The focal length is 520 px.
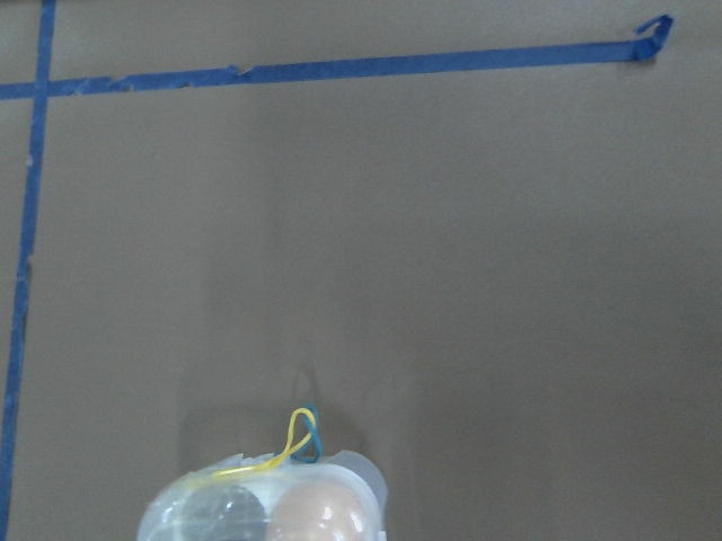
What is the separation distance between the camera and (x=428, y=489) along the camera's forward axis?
0.256m

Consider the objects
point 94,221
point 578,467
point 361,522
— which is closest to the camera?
point 361,522

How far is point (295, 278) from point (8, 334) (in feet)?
0.600

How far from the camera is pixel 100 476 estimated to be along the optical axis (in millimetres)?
293

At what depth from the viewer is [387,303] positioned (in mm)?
267

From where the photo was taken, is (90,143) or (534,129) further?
(90,143)

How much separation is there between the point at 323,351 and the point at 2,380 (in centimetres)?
19.9

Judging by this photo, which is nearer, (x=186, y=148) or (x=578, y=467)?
(x=578, y=467)

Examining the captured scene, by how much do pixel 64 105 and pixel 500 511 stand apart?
33.4 centimetres

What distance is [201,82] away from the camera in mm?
298

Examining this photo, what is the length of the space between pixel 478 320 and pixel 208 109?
0.621 feet

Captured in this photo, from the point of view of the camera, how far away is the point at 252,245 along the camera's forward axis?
0.284 metres

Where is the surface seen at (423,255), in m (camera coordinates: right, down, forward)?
(0.031, -0.007, 0.265)

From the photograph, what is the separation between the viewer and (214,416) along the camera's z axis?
0.922 ft

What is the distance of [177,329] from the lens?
0.289 m

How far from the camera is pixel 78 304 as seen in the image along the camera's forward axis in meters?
0.304

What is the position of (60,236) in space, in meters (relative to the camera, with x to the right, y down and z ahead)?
(-0.180, -0.019, 0.310)

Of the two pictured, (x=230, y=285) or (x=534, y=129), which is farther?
(x=230, y=285)

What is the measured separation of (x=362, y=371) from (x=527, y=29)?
19.2 cm

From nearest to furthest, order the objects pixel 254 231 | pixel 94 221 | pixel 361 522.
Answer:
pixel 361 522, pixel 254 231, pixel 94 221

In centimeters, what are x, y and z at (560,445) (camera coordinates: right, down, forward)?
(9.3, 8.4, 24.6)

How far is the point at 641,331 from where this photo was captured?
0.242 metres

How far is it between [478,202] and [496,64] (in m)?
0.071
